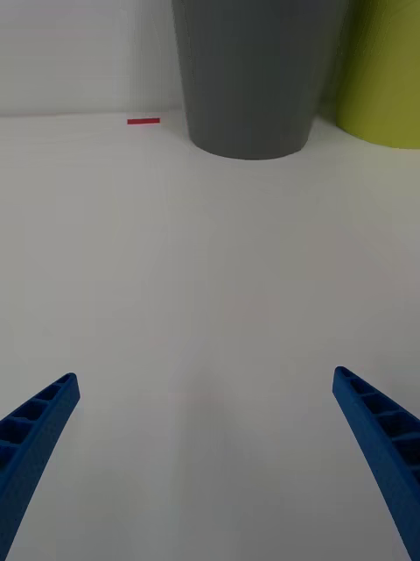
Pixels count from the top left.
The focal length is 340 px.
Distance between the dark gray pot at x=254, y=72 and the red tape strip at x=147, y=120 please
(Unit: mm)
200 millimeters.
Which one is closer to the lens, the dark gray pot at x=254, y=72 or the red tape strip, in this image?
The dark gray pot.
